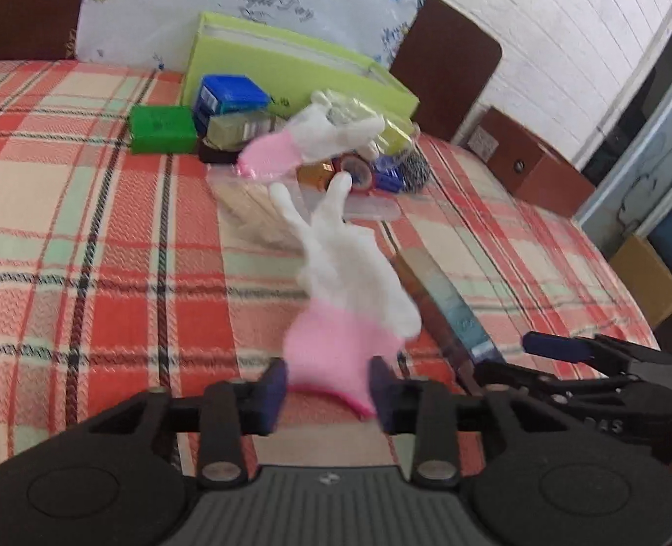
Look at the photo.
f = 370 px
Camera distance of the spot at pixel column 317, row 33? roughly 46.1 cm
Roughly how far is the spot at pixel column 606, row 250 from the spot at pixel column 518, row 195 in the actual scene? roughly 118.6 cm
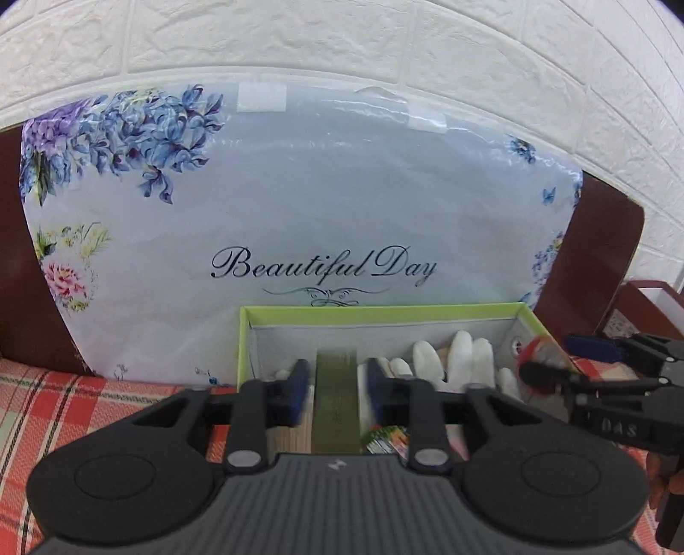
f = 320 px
Camera distance of the spot at pixel column 232, row 420? roughly 7.4 cm
Roughly how far is the spot at pixel column 232, row 420 from the spot at pixel column 372, row 173 in the actual scene? roughly 17.6 cm
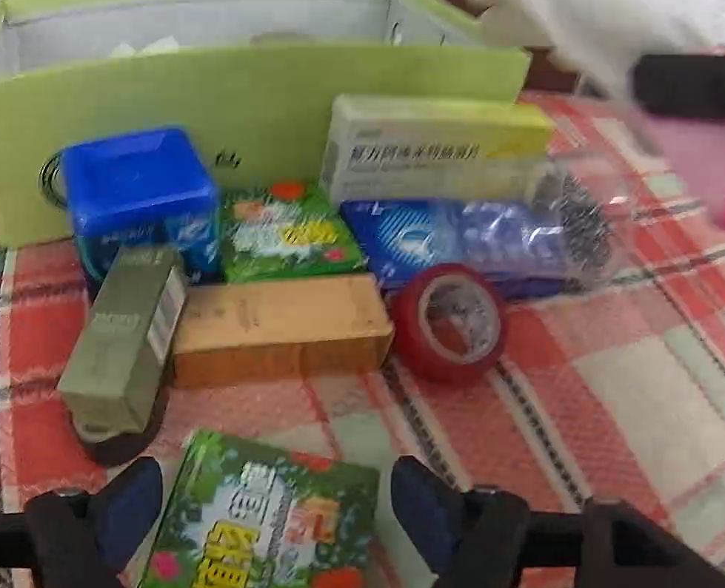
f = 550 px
Camera distance of the spot at pixel column 691, row 498? roughly 20.9 cm
Roughly how far is the spot at pixel column 187, row 235 from the spot at pixel column 121, row 368 in the actual scene? roughly 6.5 cm
